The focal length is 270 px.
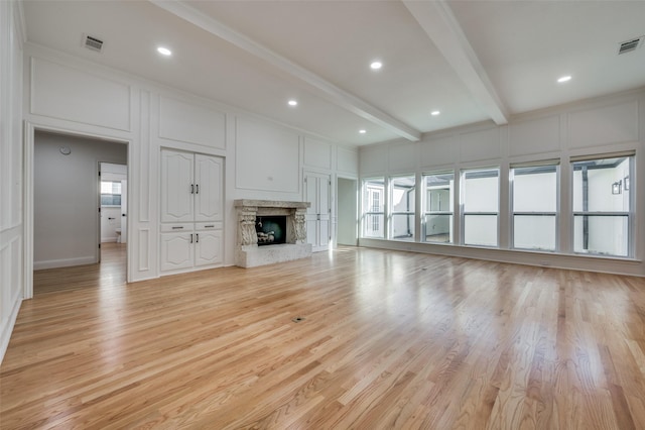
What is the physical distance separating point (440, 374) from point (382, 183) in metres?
7.05

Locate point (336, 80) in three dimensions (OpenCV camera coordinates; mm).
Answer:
(217, -2148, 4312)

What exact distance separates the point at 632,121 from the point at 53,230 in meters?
10.7

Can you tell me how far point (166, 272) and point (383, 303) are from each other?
364 centimetres

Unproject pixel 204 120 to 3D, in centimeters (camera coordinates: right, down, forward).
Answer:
(-221, -176, 503)

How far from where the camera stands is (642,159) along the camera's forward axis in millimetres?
4656

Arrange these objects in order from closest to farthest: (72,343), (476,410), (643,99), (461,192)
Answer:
1. (476,410)
2. (72,343)
3. (643,99)
4. (461,192)

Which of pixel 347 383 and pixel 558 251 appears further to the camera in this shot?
pixel 558 251

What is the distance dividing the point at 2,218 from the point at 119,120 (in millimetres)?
2550

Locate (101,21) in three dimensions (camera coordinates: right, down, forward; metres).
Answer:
(-2.46, -2.15, 3.00)

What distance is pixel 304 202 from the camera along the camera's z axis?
22.2 feet

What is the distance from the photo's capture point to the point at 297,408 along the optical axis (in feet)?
4.88

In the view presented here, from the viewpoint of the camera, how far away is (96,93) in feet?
12.7

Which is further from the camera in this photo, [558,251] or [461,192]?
[461,192]

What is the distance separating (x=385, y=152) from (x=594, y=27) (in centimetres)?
520

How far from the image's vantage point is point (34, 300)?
3.26 metres

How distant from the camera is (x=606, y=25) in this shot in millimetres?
3039

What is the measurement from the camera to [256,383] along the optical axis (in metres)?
1.72

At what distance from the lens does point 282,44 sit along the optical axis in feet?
11.1

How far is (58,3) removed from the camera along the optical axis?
2.76m

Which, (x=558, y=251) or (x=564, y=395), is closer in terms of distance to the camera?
(x=564, y=395)

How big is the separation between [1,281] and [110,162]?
4503 mm

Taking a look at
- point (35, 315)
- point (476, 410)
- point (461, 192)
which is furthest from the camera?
point (461, 192)
